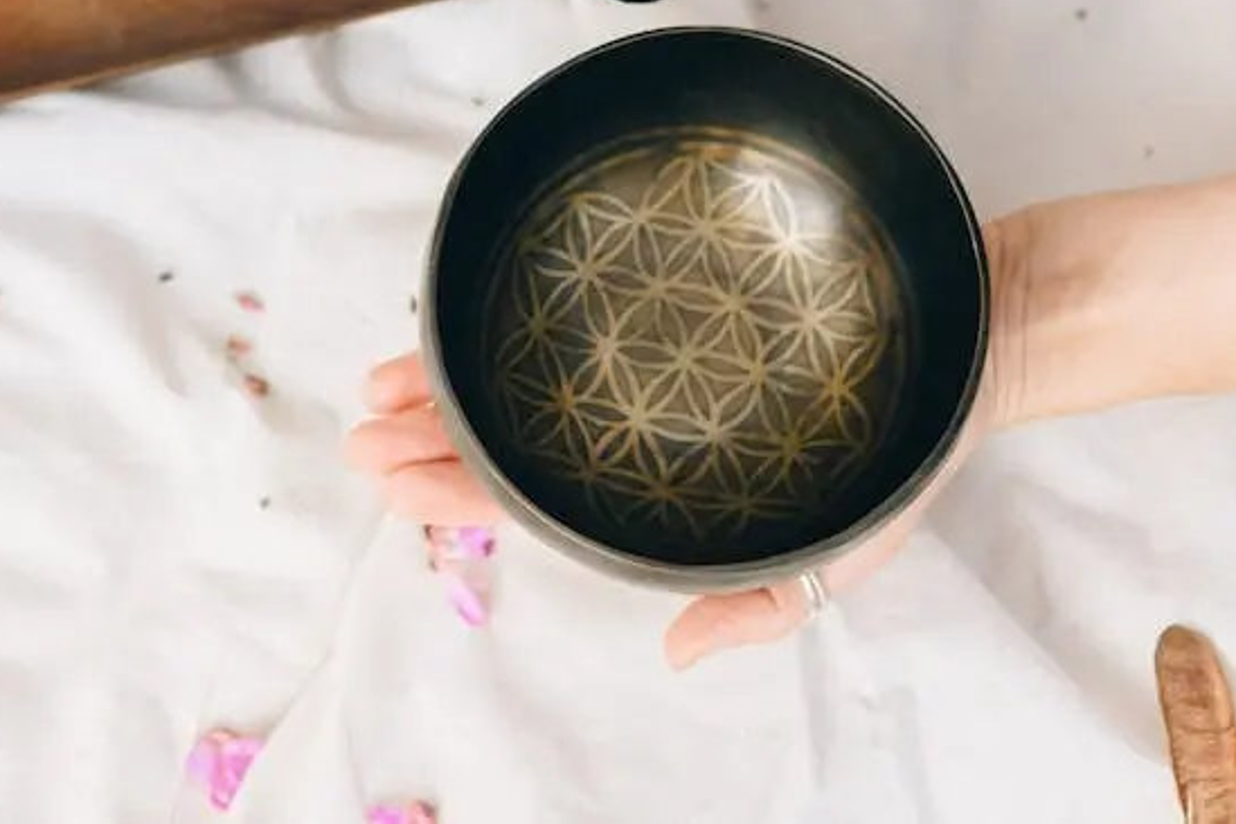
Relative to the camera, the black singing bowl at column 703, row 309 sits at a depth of 89.4 centimetres.
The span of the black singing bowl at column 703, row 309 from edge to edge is 15.6 centimetres.
